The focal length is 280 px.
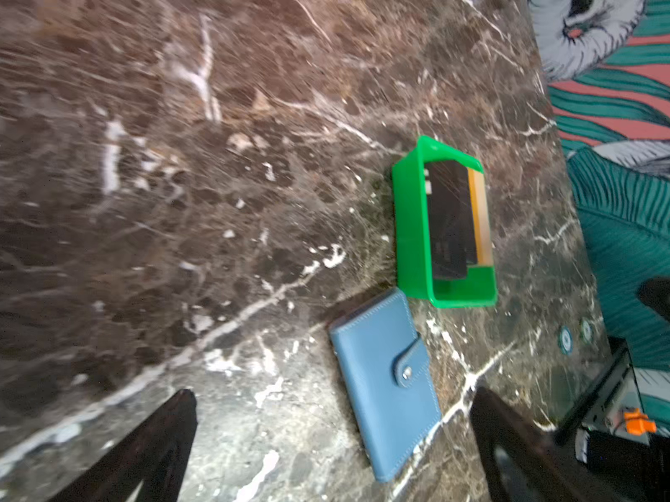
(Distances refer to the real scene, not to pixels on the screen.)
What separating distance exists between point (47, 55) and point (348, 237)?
198 mm

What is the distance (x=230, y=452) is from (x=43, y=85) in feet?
0.668

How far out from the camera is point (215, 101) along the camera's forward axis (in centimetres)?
18.1

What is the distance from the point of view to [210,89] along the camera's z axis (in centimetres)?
18.0

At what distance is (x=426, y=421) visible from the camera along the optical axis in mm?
228

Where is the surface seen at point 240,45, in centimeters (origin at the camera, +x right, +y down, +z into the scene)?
(-6.7, -13.8, 19.6)

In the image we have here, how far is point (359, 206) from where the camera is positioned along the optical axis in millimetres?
237

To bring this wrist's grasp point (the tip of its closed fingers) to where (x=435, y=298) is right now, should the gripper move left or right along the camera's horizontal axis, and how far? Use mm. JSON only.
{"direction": "right", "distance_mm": 81}

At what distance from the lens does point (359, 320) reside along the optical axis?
0.200 meters

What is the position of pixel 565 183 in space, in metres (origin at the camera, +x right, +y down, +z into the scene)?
(0.416, -0.114, 0.512)

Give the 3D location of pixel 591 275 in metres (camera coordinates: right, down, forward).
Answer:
(0.465, 0.040, 0.519)

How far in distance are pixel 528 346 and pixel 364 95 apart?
1.127 feet

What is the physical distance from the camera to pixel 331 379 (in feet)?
0.661

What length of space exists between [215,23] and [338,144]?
0.115m

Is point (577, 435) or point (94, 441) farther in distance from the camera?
point (577, 435)

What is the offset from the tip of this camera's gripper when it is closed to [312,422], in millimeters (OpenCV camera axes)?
(-13, 57, 93)

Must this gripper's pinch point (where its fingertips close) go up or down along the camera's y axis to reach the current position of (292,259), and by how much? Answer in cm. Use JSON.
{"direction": "up", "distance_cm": 4.3}

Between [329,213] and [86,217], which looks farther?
[329,213]

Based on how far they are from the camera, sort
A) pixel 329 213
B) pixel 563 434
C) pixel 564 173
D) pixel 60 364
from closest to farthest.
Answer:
pixel 60 364 < pixel 329 213 < pixel 563 434 < pixel 564 173

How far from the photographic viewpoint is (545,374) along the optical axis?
1.227 feet

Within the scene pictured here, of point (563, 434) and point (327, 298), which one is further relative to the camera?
point (563, 434)

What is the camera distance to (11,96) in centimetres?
12.8

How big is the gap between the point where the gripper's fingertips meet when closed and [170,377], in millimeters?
101

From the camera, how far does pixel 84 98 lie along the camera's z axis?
5.63 inches

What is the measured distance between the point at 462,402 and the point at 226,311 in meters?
0.241

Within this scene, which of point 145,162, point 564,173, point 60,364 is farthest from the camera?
point 564,173

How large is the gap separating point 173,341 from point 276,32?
0.219m
